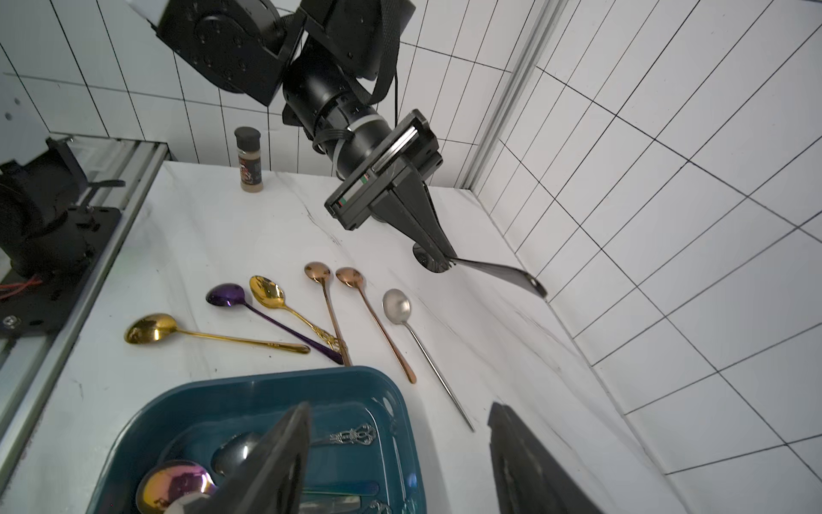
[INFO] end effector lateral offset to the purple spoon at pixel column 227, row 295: left by 23.7 centimetres
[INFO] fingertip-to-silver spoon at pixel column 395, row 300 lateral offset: left by 1.0 centimetres
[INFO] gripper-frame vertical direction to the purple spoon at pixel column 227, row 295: down
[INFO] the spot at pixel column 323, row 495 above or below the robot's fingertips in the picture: below
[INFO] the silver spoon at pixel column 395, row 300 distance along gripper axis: 31.1 centimetres
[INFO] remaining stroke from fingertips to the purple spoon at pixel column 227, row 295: 26.4 centimetres
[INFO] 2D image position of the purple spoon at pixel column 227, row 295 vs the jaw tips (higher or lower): higher
